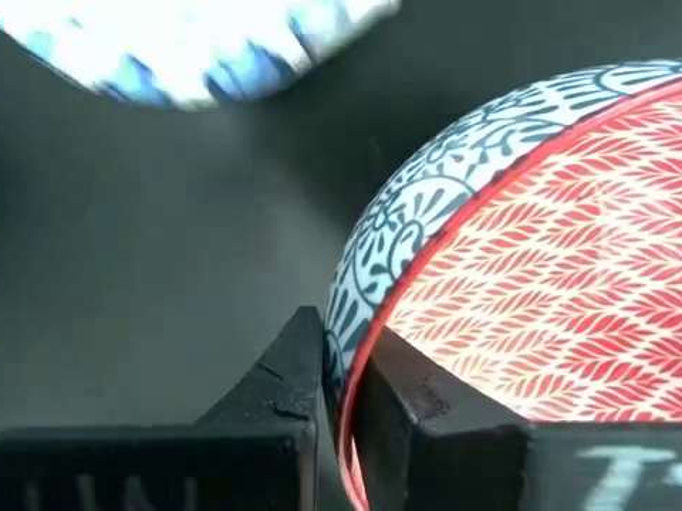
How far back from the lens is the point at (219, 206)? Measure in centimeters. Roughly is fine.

21 cm.

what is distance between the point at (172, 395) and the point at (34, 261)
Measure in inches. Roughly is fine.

4 in.

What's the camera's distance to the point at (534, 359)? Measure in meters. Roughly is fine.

0.14 m.

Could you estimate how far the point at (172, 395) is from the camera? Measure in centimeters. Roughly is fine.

23 cm.

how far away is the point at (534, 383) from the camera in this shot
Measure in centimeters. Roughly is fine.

14 cm.

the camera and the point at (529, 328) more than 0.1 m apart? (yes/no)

Yes.

